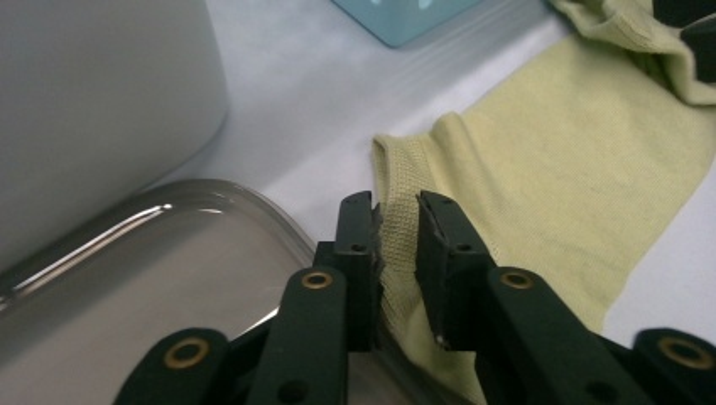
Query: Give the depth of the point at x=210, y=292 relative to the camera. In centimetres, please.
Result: 10.6
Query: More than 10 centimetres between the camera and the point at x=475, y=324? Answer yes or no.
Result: no
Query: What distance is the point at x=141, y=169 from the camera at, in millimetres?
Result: 109
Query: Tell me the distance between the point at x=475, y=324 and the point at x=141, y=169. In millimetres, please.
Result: 102
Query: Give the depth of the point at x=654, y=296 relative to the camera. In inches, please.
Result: 4.5
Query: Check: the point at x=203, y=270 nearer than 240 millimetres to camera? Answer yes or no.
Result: yes
